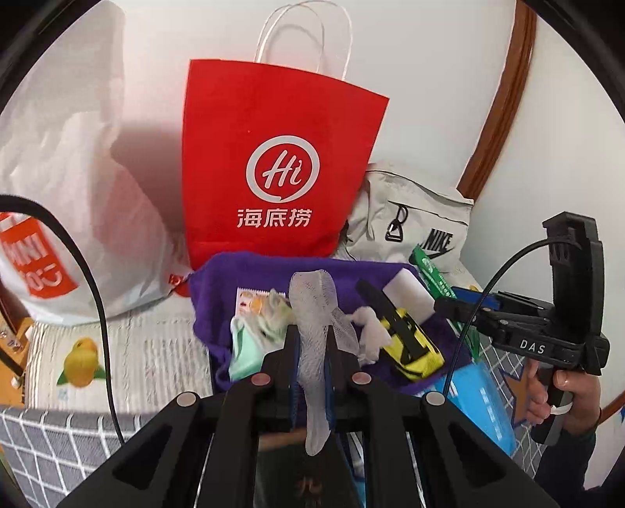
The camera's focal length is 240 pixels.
In this photo, of the spot at pixel (459, 286) and the spot at pixel (326, 110), the one closer to the camera is the spot at pixel (326, 110).
In this photo, of the spot at pixel (412, 181) and the spot at pixel (240, 333), the one closer to the camera is the spot at pixel (240, 333).
In this photo, of the spot at pixel (306, 208) and the spot at pixel (116, 356), the one closer to the camera is the spot at pixel (116, 356).
From the lens, the spot at pixel (181, 299) is about 27.6 cm away.
